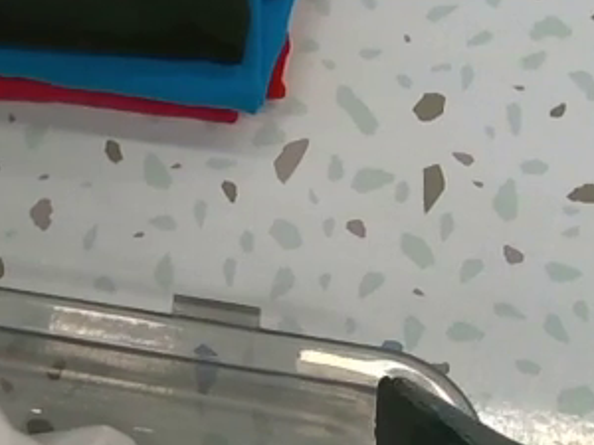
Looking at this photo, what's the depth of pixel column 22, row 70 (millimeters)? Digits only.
356

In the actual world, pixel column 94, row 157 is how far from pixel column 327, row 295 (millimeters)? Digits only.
142

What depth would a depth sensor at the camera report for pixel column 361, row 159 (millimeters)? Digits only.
414

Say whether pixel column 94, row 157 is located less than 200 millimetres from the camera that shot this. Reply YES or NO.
NO.

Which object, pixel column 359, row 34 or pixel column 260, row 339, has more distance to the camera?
pixel column 359, row 34

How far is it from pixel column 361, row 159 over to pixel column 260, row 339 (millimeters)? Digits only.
149

